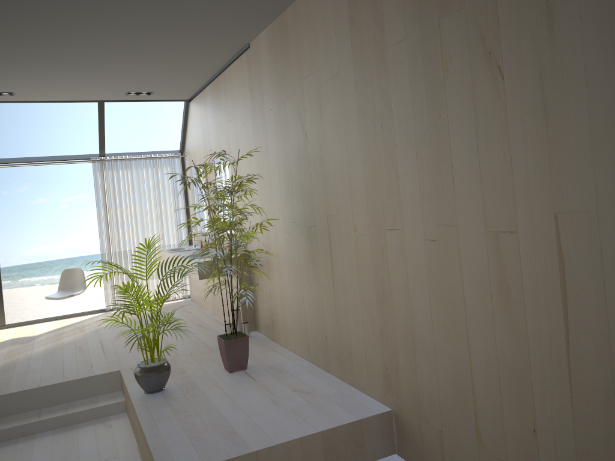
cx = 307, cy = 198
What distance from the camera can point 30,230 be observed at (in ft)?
52.5

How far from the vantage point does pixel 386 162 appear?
301 centimetres

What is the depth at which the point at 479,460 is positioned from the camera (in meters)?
2.52

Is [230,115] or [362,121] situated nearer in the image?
[362,121]

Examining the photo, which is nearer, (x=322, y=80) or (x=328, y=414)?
(x=328, y=414)

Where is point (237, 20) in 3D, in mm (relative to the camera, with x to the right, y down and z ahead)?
(-555, -1413, 4219)

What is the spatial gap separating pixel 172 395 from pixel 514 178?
2.81 meters

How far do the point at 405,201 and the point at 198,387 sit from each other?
2.15 metres

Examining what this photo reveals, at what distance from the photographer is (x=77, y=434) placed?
3881mm

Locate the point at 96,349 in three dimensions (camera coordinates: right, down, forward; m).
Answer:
(-2.09, 1.49, 5.27)

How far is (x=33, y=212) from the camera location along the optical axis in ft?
52.7

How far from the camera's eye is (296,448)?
291 cm

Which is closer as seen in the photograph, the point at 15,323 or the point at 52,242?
the point at 15,323

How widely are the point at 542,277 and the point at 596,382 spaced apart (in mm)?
410

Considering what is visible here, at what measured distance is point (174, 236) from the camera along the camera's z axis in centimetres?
754

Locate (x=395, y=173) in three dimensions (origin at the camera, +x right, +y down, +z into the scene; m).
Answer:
(0.49, -0.14, 2.94)

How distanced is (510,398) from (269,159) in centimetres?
291

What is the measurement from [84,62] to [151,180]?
8.88 feet

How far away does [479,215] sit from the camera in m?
2.38

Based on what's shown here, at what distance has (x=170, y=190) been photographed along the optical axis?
7.54 metres

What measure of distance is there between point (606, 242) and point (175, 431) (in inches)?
100

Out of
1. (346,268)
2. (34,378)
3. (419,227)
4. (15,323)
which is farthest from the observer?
(15,323)

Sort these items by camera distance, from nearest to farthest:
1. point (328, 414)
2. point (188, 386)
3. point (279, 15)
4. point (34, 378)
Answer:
point (328, 414)
point (188, 386)
point (279, 15)
point (34, 378)
